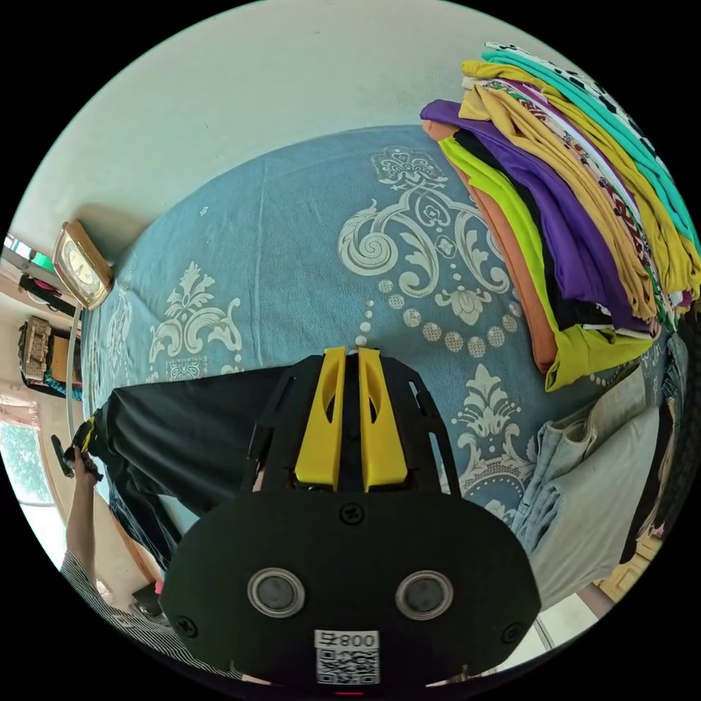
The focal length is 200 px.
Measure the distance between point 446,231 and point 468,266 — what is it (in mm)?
49

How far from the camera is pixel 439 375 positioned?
17.4cm

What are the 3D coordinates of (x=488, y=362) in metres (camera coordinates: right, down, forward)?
(0.126, 0.007, 0.167)

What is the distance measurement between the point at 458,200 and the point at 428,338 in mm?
193

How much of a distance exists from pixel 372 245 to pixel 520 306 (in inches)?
6.72

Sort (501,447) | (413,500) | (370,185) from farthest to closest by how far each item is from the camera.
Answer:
(370,185), (501,447), (413,500)

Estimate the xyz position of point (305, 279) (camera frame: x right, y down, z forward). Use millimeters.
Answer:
(-53, -83, 211)

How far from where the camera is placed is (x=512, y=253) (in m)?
0.150

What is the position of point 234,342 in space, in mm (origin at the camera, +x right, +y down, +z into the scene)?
(-142, -16, 217)

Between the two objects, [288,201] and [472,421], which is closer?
[472,421]

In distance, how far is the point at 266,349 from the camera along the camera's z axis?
0.207 meters

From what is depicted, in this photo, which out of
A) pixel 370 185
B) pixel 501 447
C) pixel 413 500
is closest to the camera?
pixel 413 500

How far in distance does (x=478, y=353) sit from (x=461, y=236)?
132mm

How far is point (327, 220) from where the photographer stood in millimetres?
218

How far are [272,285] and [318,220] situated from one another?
3.90 inches

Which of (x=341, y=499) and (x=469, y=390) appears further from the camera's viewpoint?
(x=469, y=390)

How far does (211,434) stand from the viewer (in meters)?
0.206

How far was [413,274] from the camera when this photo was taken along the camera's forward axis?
191mm

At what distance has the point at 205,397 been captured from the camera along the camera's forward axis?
21.5cm

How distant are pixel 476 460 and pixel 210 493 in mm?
319

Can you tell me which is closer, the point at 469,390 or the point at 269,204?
the point at 469,390

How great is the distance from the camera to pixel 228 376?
0.698 ft

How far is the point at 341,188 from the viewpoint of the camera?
22.2 centimetres
